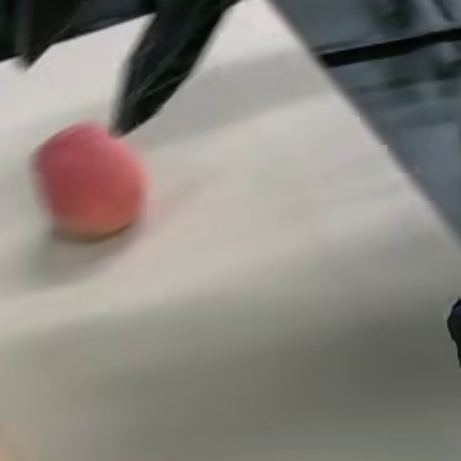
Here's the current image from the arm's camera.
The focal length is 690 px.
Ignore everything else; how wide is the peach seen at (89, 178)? About 5.8 cm.
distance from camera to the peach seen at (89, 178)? About 36.8 cm.
